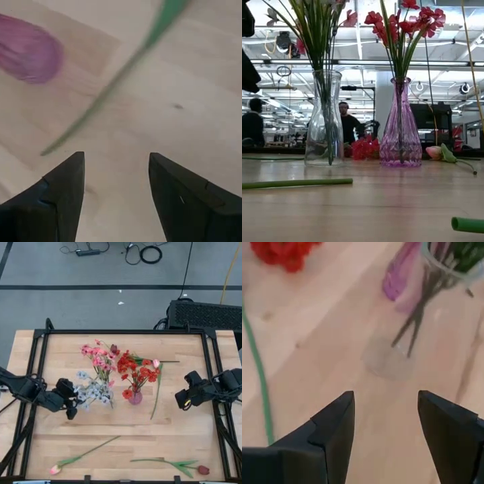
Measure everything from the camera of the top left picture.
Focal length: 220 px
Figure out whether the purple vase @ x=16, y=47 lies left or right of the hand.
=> Left, that's it.
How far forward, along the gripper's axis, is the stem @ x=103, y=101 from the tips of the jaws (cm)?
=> Still 14.0 cm.
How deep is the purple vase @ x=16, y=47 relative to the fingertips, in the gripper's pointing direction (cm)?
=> I'd say 14.0 cm.
